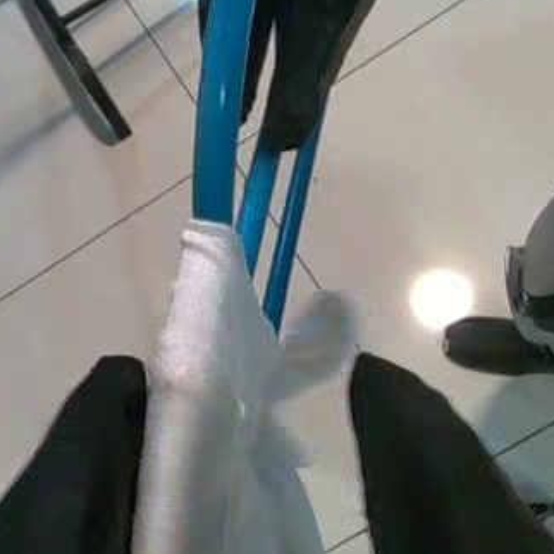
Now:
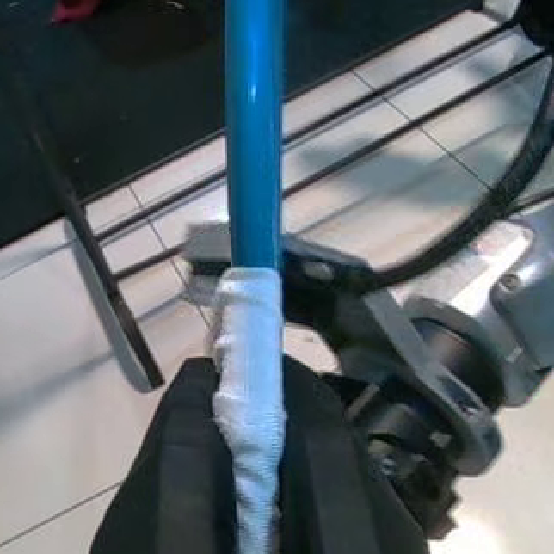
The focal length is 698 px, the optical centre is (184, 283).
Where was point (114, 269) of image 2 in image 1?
[61, 12]
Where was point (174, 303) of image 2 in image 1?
[133, 47]
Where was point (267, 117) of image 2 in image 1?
moved
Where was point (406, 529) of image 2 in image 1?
on the gripper
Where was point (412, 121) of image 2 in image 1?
out of view
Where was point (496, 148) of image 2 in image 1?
out of view
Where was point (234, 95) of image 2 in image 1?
moved
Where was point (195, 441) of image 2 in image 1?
on the gripper
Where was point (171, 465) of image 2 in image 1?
on the gripper
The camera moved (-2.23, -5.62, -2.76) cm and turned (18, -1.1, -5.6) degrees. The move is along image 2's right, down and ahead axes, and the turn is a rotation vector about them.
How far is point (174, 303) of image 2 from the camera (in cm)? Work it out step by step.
Match in image 1: (133, 47)
Lens distortion: small
Corrected for the turn = (133, 47) rotated by (-18, 1.1, 5.6) degrees = (160, 272)
Shift in y = 272 - 303 = -31 px
Pixels from centre = 272 - 283 = -11 px
Depth = (focal length × move down - pixels from centre × move ahead) / shift = (698 × (-5.62) - (-11) × (-2.76)) / (-31) = (-3922.76 - 30.36) / (-31) = -3953.12 / (-31) = 127.5 cm
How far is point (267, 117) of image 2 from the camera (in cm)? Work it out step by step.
Match in image 1: it moved, so can't triangulate
Estimated depth ≈ 9.0 cm
